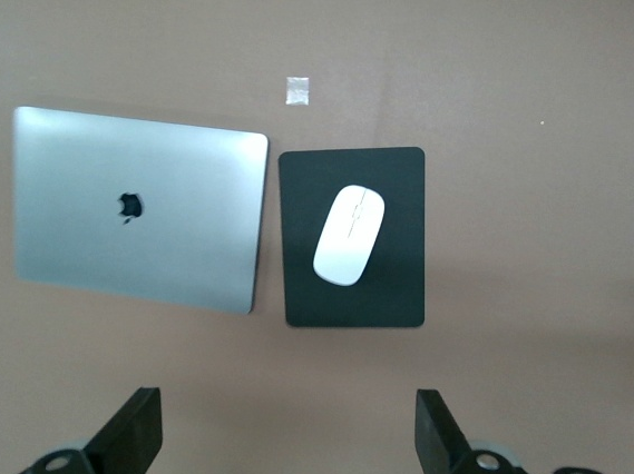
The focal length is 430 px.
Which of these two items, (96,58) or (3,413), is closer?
(96,58)

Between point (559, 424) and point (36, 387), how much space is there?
660 millimetres

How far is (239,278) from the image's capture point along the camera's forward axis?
0.51 meters

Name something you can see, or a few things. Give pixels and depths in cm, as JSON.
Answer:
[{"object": "mouse", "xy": [349, 236], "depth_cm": 48.9}]

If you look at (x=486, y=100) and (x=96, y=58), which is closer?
(x=486, y=100)

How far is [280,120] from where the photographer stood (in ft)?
1.58

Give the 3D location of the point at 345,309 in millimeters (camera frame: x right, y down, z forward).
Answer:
(34, 85, 506)

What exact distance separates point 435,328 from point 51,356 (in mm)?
488

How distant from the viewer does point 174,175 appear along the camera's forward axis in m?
0.49

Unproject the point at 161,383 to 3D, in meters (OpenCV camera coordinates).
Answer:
(-0.198, 0.186, 0.546)

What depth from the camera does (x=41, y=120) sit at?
0.50 m

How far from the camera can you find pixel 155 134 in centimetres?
48.9

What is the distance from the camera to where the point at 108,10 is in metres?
0.48

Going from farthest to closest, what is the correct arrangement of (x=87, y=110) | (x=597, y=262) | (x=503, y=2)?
(x=87, y=110) > (x=597, y=262) > (x=503, y=2)

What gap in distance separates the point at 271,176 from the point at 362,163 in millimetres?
104

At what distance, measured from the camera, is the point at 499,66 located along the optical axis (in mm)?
449

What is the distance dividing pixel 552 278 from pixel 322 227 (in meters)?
0.26

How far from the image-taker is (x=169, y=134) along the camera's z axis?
0.49m
